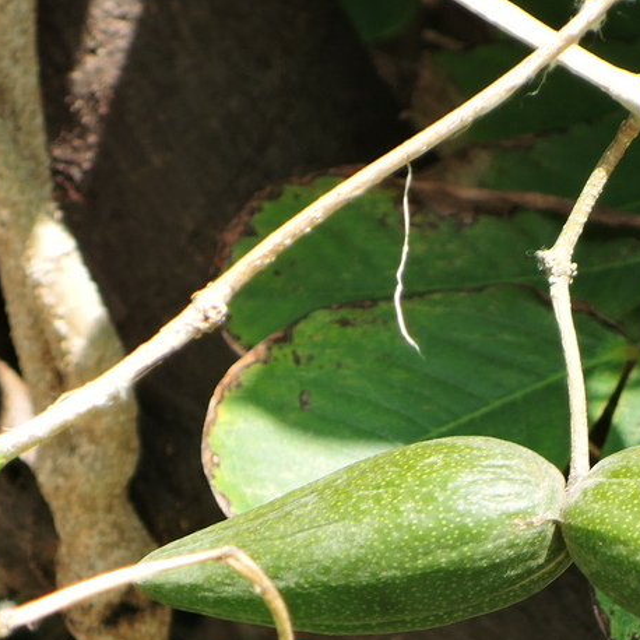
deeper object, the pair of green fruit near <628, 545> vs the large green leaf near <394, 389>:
large green leaf
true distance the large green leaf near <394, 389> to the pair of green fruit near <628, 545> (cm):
9.8
